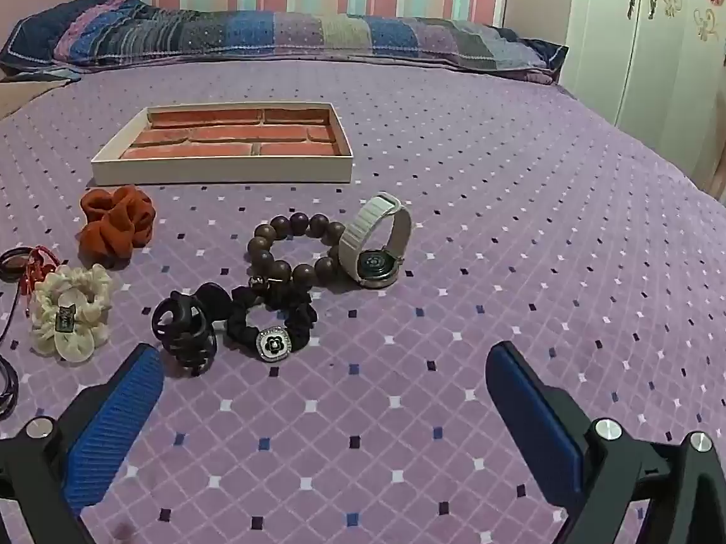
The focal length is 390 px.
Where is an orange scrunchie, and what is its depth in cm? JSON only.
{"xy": [119, 227], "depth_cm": 30.3}
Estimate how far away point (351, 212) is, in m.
0.417
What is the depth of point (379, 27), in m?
1.218
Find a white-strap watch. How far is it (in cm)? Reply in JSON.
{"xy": [372, 266], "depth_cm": 32.8}
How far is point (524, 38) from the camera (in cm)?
142.4
